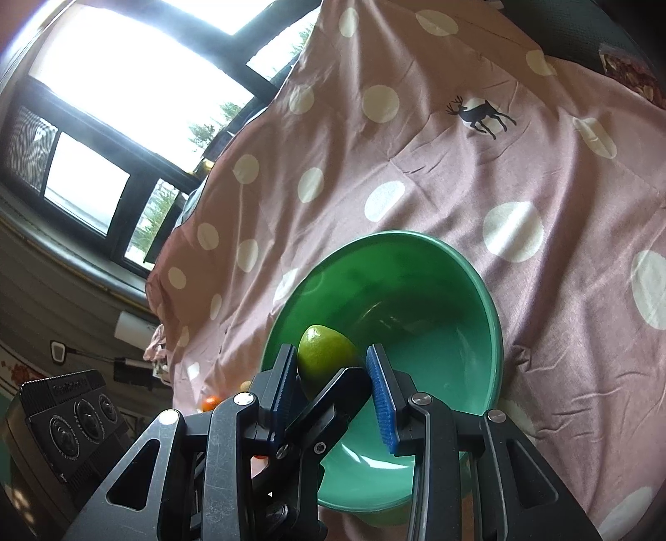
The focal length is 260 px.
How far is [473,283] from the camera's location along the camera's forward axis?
0.123 m

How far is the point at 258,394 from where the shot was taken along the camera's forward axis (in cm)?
8.5

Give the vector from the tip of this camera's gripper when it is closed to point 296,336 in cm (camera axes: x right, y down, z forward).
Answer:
(-3.7, 1.4, 12.4)

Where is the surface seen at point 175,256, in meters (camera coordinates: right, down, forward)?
(-0.441, -0.082, 0.626)

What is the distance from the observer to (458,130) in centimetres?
27.6

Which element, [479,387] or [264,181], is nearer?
[479,387]

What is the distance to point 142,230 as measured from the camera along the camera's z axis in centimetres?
115.5

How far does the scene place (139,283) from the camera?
121.2 cm

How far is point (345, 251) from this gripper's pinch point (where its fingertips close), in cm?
11.4

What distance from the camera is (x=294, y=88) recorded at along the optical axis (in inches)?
16.13

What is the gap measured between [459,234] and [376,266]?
9.2cm

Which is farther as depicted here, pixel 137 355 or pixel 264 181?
pixel 137 355

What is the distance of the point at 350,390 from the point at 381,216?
0.264m

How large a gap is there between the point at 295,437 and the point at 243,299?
40.9 centimetres

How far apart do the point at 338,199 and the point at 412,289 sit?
240 millimetres

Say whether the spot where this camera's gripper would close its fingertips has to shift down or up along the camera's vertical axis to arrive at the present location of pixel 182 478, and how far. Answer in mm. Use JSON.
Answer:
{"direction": "down", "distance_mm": 20}

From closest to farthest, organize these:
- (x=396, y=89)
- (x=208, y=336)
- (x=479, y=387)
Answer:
(x=479, y=387) → (x=396, y=89) → (x=208, y=336)

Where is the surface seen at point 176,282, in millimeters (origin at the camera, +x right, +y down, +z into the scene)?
(-461, -9, 663)

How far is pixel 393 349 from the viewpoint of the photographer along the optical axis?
0.227m

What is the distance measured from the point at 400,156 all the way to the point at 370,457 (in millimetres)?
385

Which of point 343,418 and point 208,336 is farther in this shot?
point 208,336

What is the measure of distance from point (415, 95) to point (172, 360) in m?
0.906

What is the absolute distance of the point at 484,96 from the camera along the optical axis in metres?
0.242

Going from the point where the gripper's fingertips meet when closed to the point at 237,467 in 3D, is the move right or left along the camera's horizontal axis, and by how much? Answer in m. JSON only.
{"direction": "left", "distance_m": 0.025}

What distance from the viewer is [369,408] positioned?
0.215 metres

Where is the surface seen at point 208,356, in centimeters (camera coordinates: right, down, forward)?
(-28.9, 16.6, 53.6)

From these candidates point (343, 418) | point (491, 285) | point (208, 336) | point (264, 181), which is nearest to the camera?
point (343, 418)
